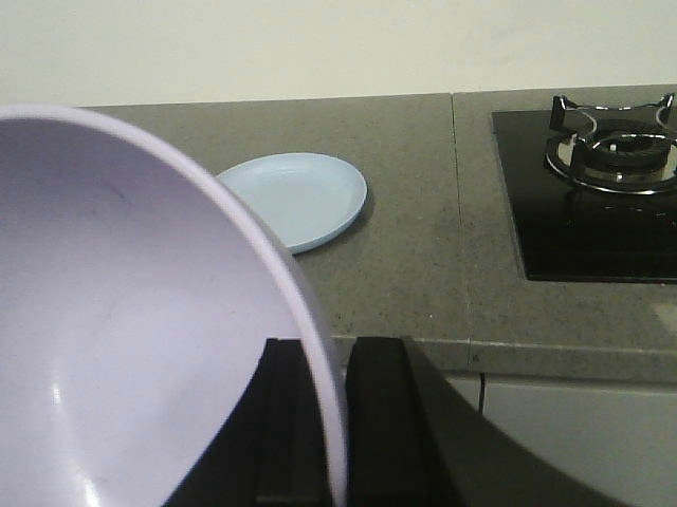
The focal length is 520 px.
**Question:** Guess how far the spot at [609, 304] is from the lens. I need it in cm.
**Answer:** 49.7 centimeters

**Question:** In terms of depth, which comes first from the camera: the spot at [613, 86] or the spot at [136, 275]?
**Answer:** the spot at [136, 275]

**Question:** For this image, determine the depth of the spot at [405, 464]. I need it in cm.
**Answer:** 7.7 centimeters

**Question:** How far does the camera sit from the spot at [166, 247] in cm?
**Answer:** 15.3 centimeters

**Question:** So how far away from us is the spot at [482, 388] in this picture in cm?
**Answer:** 51.2 centimeters

